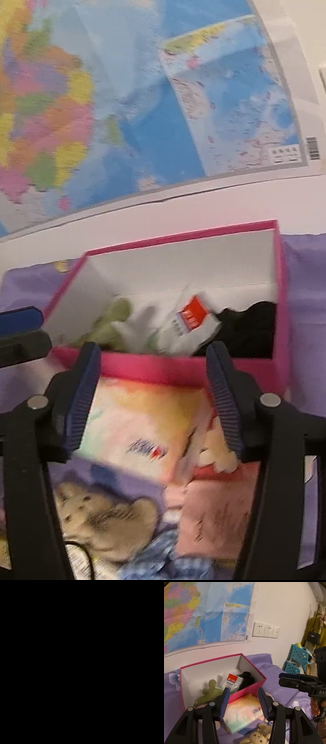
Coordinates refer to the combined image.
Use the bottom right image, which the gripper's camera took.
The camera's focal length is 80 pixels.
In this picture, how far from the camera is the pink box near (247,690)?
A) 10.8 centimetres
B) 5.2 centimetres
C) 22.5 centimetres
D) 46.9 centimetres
C) 22.5 centimetres
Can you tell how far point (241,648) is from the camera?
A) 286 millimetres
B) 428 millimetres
B) 428 millimetres
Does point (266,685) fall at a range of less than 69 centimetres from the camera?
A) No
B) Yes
B) Yes
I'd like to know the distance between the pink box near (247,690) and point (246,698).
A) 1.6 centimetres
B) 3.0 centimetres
B) 3.0 centimetres
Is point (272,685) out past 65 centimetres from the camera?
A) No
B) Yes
A) No
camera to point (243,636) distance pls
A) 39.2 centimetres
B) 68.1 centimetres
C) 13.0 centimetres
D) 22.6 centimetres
A) 39.2 centimetres
